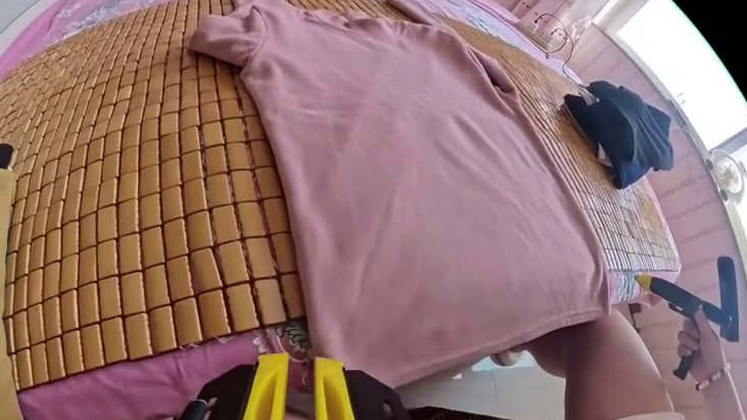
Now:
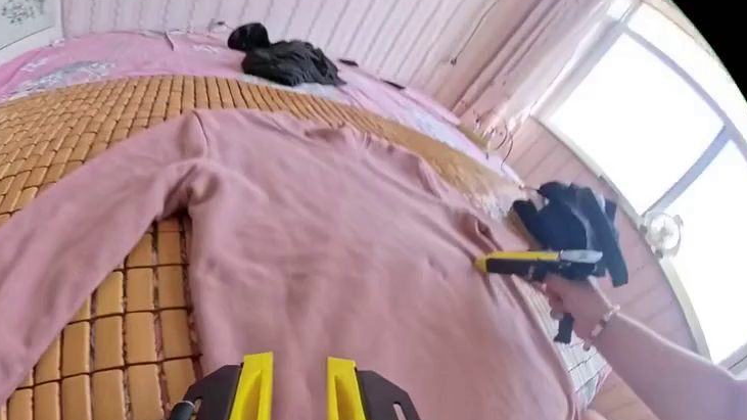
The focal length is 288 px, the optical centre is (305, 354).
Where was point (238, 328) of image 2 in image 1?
[297, 144]
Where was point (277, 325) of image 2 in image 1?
[326, 144]
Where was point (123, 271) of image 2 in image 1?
[210, 119]
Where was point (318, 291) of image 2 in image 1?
[357, 127]
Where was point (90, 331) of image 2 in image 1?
[190, 153]
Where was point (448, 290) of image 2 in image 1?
[473, 141]
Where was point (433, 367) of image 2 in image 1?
[453, 187]
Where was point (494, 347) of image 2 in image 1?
[515, 190]
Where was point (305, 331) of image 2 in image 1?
[346, 150]
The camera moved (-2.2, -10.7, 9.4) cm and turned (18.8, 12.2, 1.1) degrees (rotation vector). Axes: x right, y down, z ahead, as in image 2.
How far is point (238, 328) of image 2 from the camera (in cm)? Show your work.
Same point in image 1: (297, 144)
Lens distortion: too large to triangulate
Estimated depth ~ 21.5 cm
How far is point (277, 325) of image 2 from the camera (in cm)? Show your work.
Same point in image 1: (326, 144)
Lens distortion: too large to triangulate
Estimated depth ~ 23.1 cm
